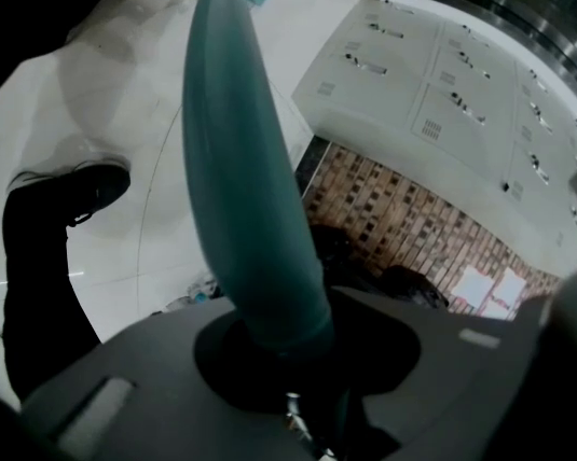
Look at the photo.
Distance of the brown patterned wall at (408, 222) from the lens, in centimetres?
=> approx. 74.5 centimetres
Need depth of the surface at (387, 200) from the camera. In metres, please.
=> approx. 0.778 metres
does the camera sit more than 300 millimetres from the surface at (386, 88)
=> yes
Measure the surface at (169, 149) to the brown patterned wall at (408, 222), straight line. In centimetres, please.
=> approx. 104.4 centimetres
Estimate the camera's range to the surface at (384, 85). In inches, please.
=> approx. 15.2 inches
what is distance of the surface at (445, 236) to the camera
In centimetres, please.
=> approx. 66.5 centimetres
